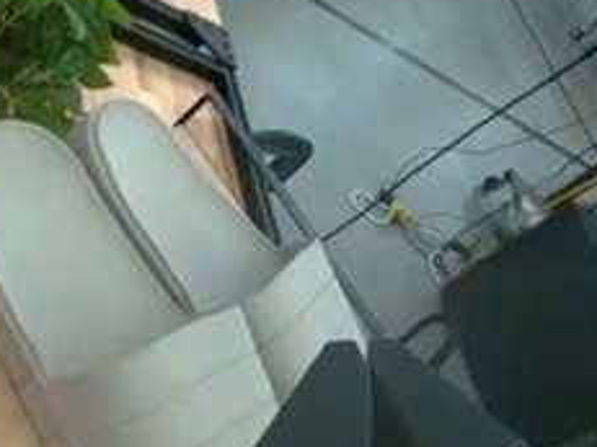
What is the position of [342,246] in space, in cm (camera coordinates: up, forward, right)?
(-6.9, 252.8, 13.2)

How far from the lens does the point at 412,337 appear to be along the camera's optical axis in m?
2.49

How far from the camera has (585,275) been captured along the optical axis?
2390 mm

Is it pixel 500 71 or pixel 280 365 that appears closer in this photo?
pixel 280 365

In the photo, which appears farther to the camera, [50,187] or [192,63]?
[192,63]

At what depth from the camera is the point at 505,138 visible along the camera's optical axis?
4.03 meters

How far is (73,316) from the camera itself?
1.211 feet

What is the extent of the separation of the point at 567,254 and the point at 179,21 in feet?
5.93

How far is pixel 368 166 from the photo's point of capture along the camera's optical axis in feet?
9.60

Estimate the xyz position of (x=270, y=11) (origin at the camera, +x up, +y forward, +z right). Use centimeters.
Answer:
(78.7, 309.1, -10.6)

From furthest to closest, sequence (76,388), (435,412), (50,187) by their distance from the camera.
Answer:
(50,187) > (76,388) > (435,412)

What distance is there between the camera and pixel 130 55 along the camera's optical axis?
2.719ft

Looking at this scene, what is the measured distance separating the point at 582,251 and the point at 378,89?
1268 millimetres

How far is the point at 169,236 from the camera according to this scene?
0.44 metres

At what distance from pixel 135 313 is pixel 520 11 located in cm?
513.0

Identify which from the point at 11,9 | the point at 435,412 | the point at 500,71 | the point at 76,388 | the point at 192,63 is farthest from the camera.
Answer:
the point at 500,71

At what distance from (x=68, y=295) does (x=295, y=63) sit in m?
2.70

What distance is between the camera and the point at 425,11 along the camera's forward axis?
4.37 m

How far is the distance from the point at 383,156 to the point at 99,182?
267.6 centimetres

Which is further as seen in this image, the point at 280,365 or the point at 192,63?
the point at 192,63

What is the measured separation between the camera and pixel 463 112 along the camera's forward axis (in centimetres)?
390.2

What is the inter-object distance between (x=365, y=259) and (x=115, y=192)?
85.85 inches

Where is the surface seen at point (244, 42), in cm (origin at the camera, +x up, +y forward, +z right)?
(61.6, 283.5, -18.5)
